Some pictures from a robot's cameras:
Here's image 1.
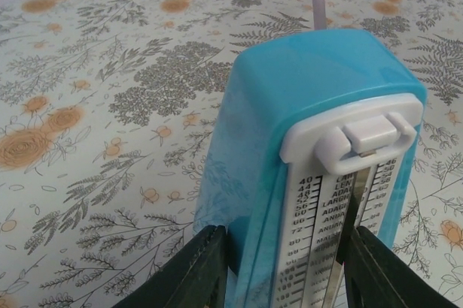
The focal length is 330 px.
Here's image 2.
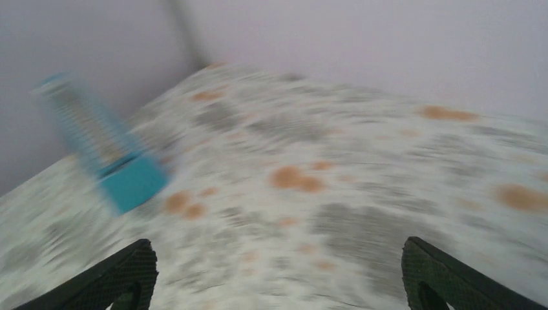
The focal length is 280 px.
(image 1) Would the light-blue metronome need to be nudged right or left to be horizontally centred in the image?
left
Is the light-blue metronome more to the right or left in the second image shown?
left
